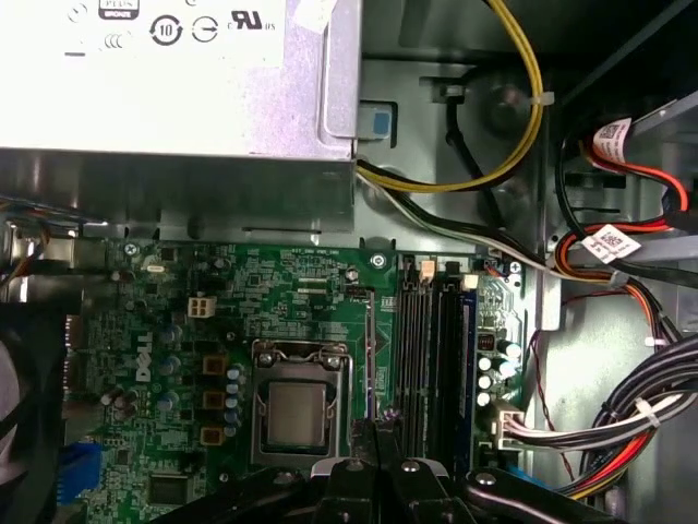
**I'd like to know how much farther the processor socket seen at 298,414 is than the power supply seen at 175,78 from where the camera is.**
13.3 cm.

